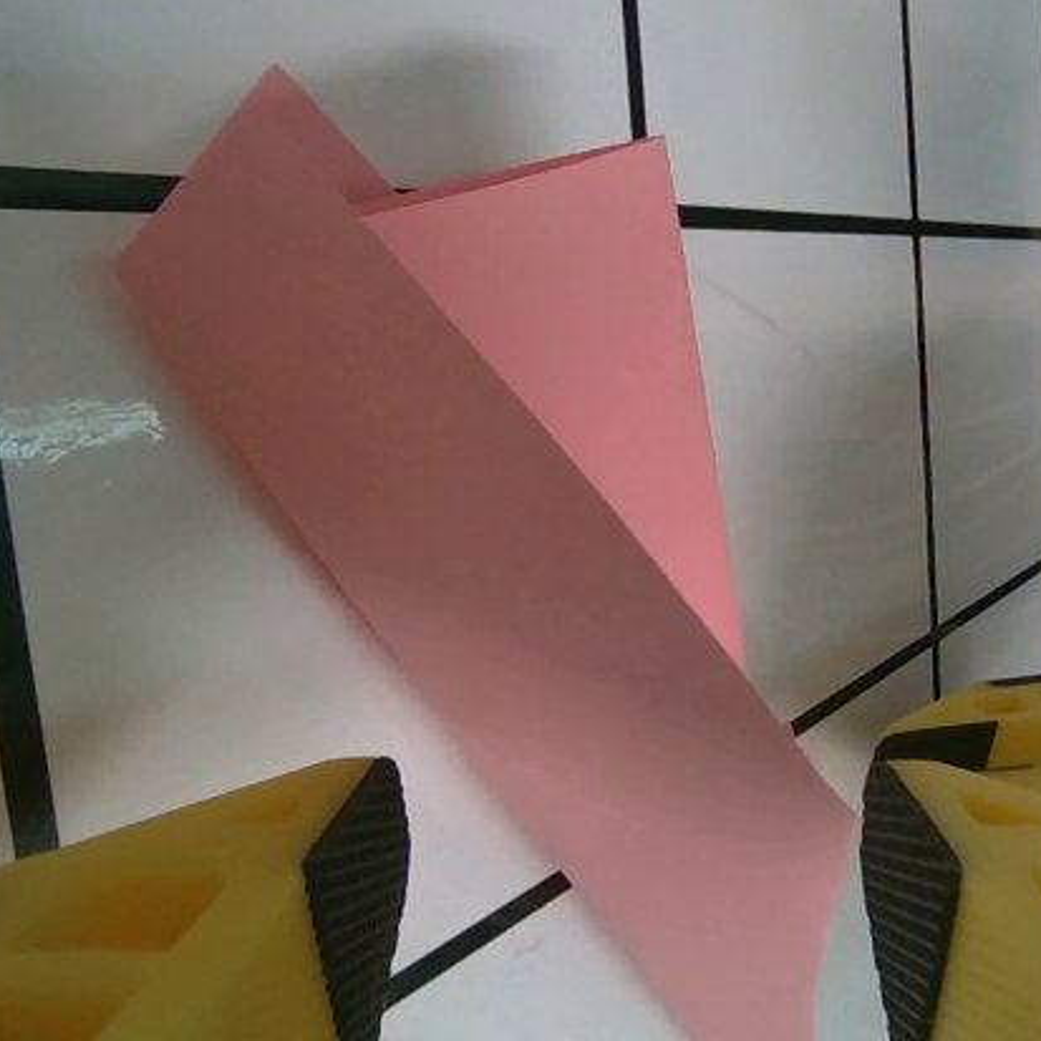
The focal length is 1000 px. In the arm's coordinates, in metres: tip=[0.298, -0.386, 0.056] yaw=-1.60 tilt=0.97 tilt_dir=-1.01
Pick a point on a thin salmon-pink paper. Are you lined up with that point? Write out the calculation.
Thin salmon-pink paper: pixel (454, 379)
Spot straight below the gripper: (350, 721)
Offset right in the image: about -0.007 m (measured in the arm's xy plane; from this camera angle, the point appears right of the landing spot)
Offset up in the image: about 0.041 m
Image right, in the arm's axes = (cos(yaw), sin(yaw)) = (cos(-1.60), sin(-1.60)) = (-0.029, -1.000)
Image up, in the arm's axes = (-sin(yaw), cos(yaw)) = (1.000, -0.029)
Move = offset right * image right + offset up * image up = -0.007 * (-0.029, -1.000) + 0.041 * (1.000, -0.029) = (0.041, 0.006) m
Target = tip + move = (0.298, -0.386) + (0.041, 0.006) = (0.339, -0.380) m
Distance to move = sqrt(0.041^2 + 0.006^2) = 0.041 m
Lined up (within 0.02 m)? 0.041 >= 0.02, so no
